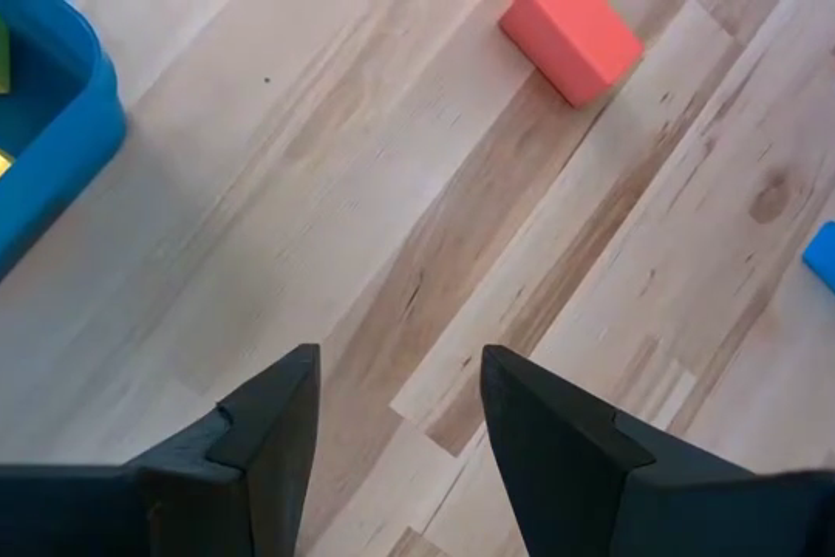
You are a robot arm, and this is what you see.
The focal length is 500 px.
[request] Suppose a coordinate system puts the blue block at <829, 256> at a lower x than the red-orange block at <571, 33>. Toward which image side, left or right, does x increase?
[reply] left
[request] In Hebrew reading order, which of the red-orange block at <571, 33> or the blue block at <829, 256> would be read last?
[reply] the red-orange block
